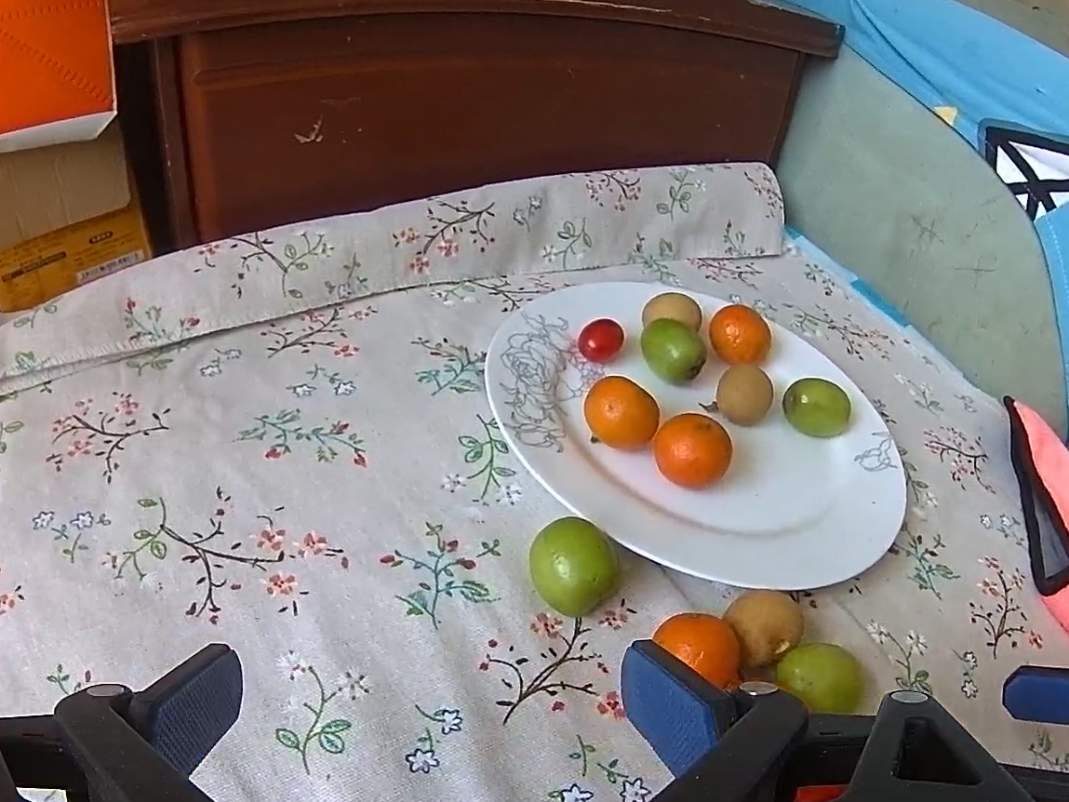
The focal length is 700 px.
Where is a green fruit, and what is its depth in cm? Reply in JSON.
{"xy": [574, 563], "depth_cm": 21.8}
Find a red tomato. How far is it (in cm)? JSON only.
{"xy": [600, 340], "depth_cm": 31.0}
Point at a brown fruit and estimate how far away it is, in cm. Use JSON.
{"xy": [766, 621], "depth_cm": 20.6}
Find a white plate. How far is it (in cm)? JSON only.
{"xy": [802, 512], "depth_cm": 26.3}
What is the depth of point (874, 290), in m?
0.42
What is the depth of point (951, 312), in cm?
37.4
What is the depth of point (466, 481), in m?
0.27
